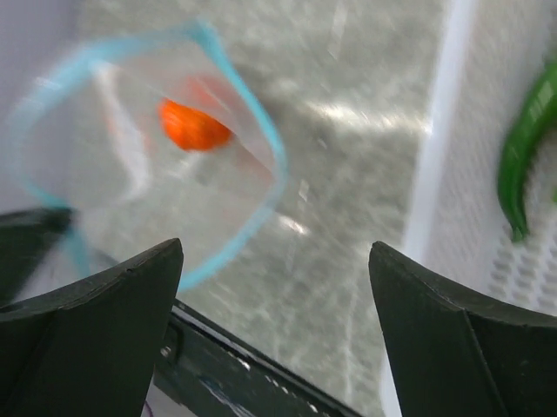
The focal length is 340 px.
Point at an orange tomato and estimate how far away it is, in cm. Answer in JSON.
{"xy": [192, 129], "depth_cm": 36.4}
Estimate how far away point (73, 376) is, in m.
0.077
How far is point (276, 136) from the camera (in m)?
0.375
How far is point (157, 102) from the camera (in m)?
0.482
